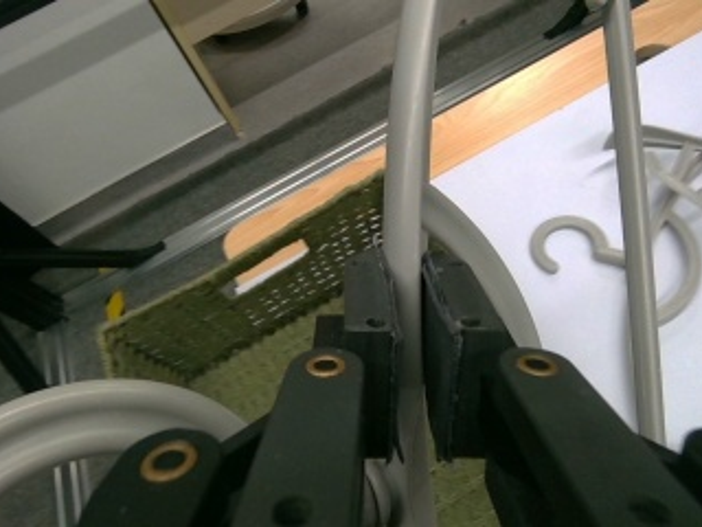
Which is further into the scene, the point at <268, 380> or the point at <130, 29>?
Comparing the point at <268, 380> with the point at <130, 29>, the object at greater depth is the point at <130, 29>.
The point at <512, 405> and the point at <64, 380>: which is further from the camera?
From the camera's viewpoint, the farther of the point at <512, 405> and the point at <64, 380> is the point at <64, 380>.
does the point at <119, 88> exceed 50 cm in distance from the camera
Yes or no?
yes
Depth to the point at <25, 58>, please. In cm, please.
Relative to the camera, the point at <25, 58> sits at a depth of 109.9 cm.
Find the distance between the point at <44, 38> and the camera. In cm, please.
In this image, the depth of the point at <44, 38> is roughly 109.5 cm.
